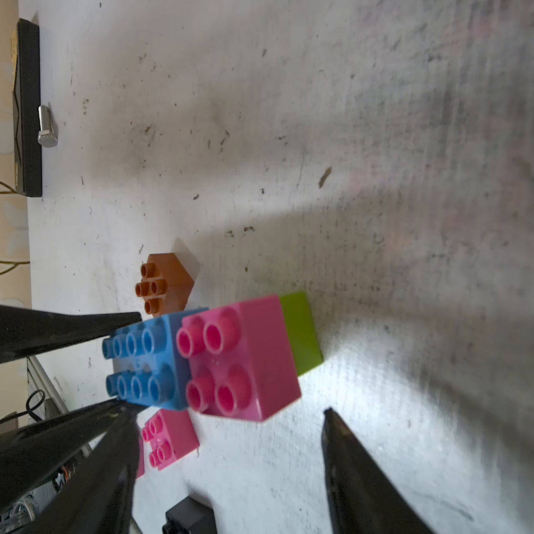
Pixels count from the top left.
The left-right offset of the lime green brick with respect to the end effector is 0.029 metres to the right.
In the pointing direction, the distance still to close between the jaws and the lime green brick is 0.038 metres.
The up/down move of the end effector in its own frame that lines it up with the lime green brick is 0.006 metres up.
